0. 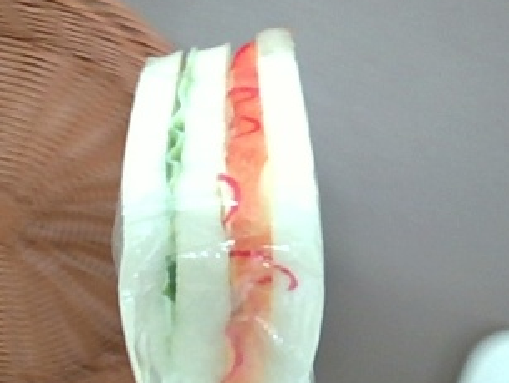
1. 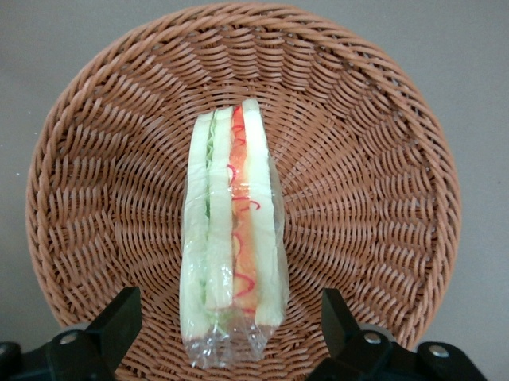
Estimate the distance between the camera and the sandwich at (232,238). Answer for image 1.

The z-distance from the camera to the sandwich at (232,238) is 154 millimetres.

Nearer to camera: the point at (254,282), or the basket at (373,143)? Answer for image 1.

For the point at (254,282) versus the basket at (373,143), closer to the camera is the point at (254,282).

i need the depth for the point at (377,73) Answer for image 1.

The point at (377,73) lies at roughly 188 millimetres from the camera.

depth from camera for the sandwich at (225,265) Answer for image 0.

The photo places the sandwich at (225,265) at a depth of 138 millimetres.

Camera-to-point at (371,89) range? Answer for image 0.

The point at (371,89) sits 409 millimetres from the camera.

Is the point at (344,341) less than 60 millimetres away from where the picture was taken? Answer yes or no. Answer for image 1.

no

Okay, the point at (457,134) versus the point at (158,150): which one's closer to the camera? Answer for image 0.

The point at (457,134) and the point at (158,150) differ in depth, and the closer of them is the point at (158,150).

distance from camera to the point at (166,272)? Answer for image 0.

Judging by eye, the point at (166,272) is 138 millimetres from the camera.

